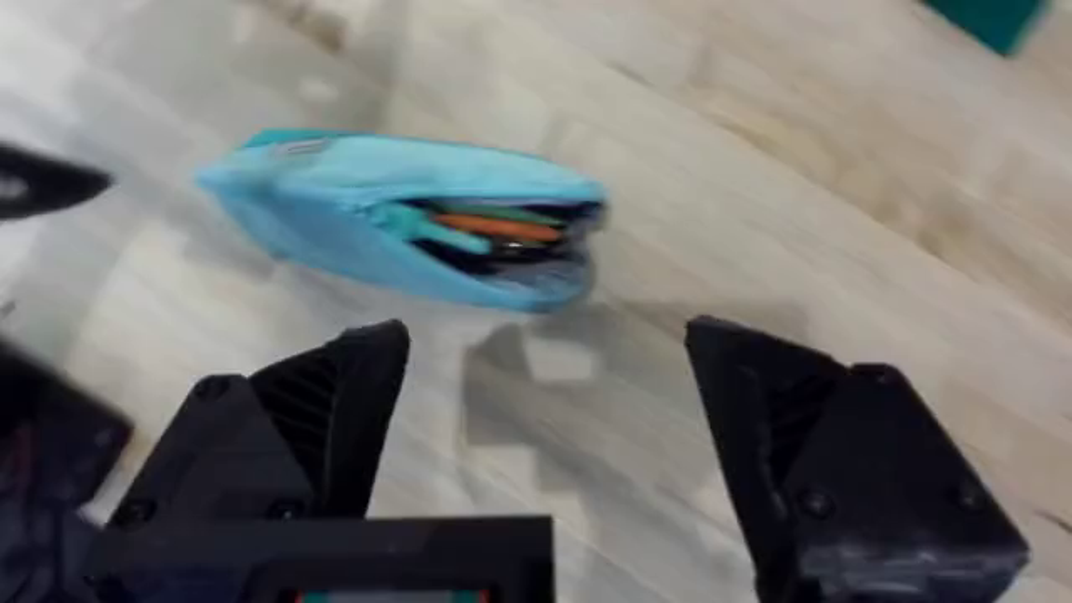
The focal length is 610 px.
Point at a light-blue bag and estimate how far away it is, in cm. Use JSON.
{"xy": [314, 186], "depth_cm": 31.3}
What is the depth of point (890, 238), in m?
0.400
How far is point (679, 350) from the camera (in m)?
0.402
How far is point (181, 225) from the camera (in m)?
0.414
